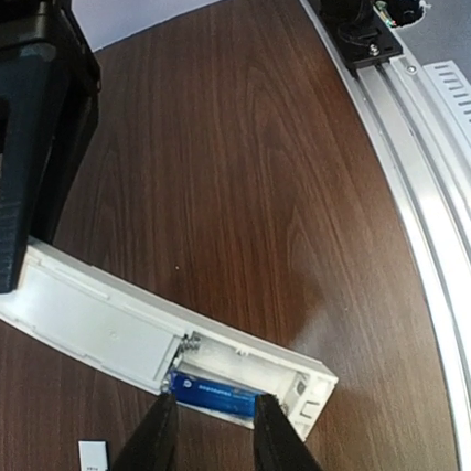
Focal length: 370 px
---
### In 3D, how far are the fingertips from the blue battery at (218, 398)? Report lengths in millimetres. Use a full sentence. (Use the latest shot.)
From the end effector fingertips to the blue battery at (218, 398) it is 22 mm.

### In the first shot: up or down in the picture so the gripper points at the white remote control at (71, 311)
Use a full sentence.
Going by the hand-eye camera, the hand must shift toward the white remote control at (71, 311) up.

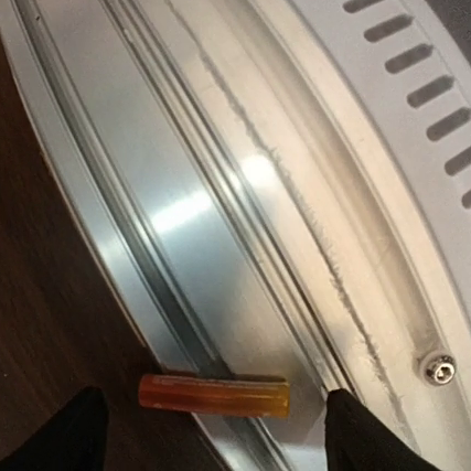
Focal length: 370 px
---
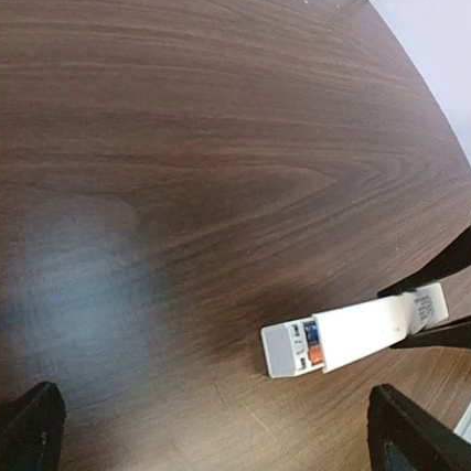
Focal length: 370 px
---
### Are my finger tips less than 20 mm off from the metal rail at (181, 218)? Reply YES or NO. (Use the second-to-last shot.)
NO

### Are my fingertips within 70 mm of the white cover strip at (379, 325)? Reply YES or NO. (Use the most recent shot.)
NO

